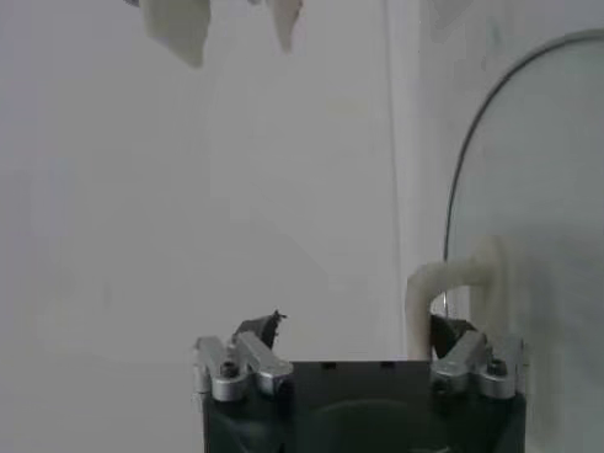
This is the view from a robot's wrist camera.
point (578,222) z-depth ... 17.2 centimetres
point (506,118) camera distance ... 23.3 centimetres
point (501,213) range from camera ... 24.6 centimetres
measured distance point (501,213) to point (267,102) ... 35.5 centimetres
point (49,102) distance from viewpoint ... 51.6 centimetres
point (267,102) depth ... 52.0 centimetres
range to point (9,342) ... 52.4 centimetres
